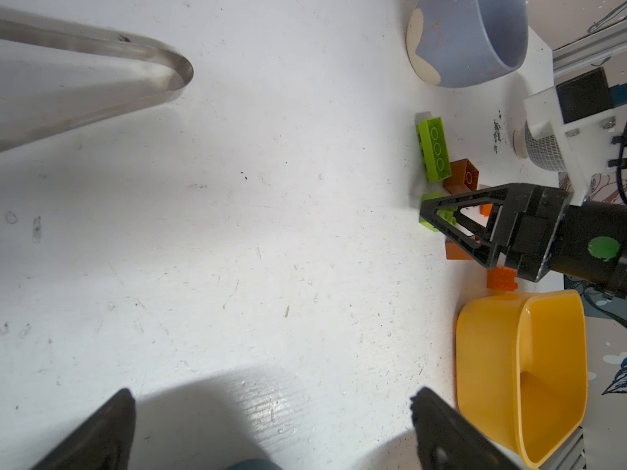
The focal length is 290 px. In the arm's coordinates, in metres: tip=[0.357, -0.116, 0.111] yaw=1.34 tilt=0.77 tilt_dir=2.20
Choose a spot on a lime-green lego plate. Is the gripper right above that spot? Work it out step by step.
Lime-green lego plate: pixel (429, 128)
Where the gripper would land: (183, 340)
Error right in the image: about 0.253 m
Error up in the image: about 0.180 m
Image right, in the arm's axes = (cos(yaw), sin(yaw)) = (cos(1.34), sin(1.34)) = (0.229, 0.973)
Image up, in the arm's axes = (-sin(yaw), cos(yaw)) = (-0.973, 0.229)
Move = error right * image right + error up * image up = 0.253 * (0.229, 0.973) + 0.180 * (-0.973, 0.229) = (-0.117, 0.287) m
Target = tip + move = (0.357, -0.116) + (-0.117, 0.287) = (0.240, 0.171) m
Distance to move = sqrt((-0.117)^2 + 0.287^2) = 0.310 m
Lined up (within 0.02 m)? 0.310 >= 0.02, so no
